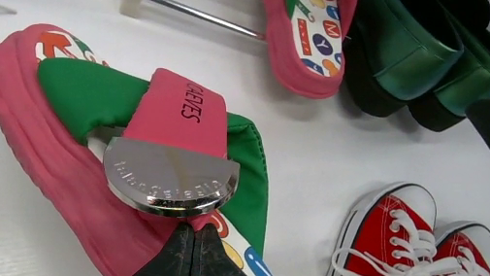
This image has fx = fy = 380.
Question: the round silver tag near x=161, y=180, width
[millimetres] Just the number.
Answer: 47

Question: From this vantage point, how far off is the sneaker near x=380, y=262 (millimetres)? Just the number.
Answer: 350

